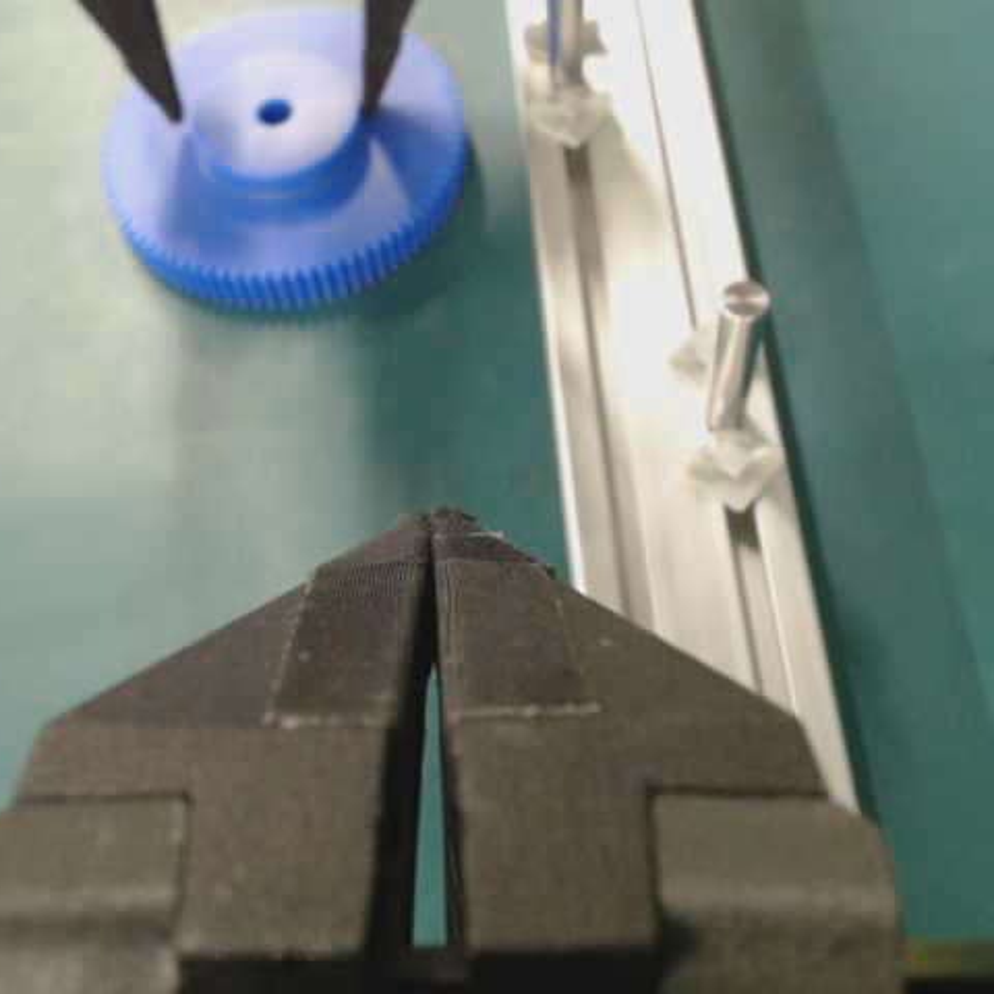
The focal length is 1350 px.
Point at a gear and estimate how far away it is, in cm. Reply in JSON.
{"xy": [278, 201], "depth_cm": 41.2}
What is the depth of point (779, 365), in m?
0.387
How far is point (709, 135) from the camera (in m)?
0.402
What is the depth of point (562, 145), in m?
0.404
